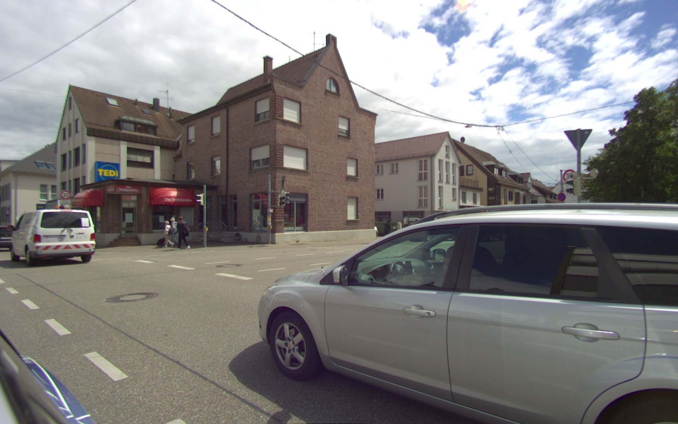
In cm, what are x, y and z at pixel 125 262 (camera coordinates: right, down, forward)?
(-782, 188, 1323)

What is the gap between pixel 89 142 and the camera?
109 ft

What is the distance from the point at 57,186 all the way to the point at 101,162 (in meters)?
12.3

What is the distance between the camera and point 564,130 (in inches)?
476

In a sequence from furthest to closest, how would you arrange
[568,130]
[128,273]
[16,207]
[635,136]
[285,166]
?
[16,207]
[635,136]
[285,166]
[568,130]
[128,273]

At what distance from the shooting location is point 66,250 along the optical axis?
460 inches

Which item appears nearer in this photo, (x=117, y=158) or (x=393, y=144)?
(x=117, y=158)

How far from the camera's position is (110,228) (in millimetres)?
22235

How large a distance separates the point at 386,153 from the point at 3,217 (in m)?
52.6

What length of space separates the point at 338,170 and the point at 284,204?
6.83 metres

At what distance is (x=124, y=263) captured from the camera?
12790 millimetres

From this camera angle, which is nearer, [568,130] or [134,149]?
[568,130]

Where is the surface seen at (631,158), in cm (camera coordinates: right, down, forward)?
(2812, -479, 3327)

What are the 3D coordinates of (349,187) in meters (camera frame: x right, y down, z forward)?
(1.22, -1.69, 26.83)

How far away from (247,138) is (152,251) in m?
9.03

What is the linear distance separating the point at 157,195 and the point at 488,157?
172ft

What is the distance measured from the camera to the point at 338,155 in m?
25.9

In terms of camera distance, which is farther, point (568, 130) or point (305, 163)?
point (305, 163)

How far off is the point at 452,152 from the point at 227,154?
24291mm

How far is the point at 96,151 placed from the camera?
33700 mm

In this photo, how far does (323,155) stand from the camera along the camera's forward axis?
24668 mm

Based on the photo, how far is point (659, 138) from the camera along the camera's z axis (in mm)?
34525

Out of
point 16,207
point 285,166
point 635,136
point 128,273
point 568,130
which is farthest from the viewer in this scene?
point 16,207
